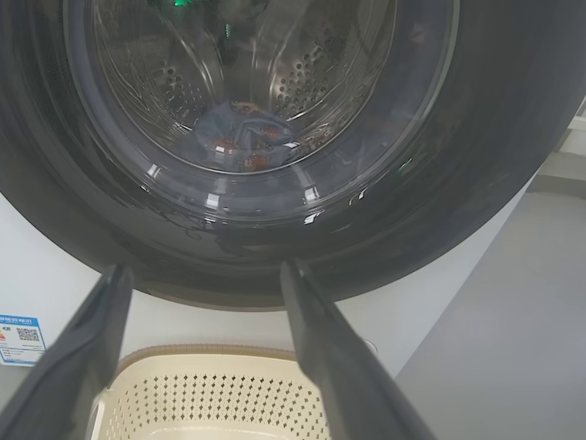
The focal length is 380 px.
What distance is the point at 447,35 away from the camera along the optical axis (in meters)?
0.283

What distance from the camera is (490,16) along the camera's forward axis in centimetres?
27.2

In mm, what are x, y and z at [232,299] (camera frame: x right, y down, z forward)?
(-59, 79, 367)

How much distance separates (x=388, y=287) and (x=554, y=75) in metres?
0.258

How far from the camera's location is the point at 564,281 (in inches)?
38.00

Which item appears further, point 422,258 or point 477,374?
point 477,374

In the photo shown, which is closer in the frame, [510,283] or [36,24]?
[36,24]

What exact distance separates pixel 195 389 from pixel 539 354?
2.047ft

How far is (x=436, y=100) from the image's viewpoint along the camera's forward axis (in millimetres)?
309

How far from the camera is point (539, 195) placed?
1351mm

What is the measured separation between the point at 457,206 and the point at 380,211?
0.197 ft

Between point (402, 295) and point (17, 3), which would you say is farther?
point (402, 295)

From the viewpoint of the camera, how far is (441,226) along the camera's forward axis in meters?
0.352

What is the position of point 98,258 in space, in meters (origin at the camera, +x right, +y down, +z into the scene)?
(-0.176, 0.037, 0.318)

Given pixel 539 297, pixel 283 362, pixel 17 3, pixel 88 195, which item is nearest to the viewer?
pixel 17 3

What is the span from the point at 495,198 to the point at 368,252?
0.110 meters

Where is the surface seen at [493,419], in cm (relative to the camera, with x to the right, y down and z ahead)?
(28.9, 29.2, 60.8)

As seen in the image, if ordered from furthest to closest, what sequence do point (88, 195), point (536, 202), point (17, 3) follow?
1. point (536, 202)
2. point (88, 195)
3. point (17, 3)

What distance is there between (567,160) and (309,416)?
1.465 m

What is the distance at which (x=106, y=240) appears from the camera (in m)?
0.311

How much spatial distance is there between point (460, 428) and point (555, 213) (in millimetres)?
936

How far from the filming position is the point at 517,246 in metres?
1.049

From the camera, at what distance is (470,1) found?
0.268m
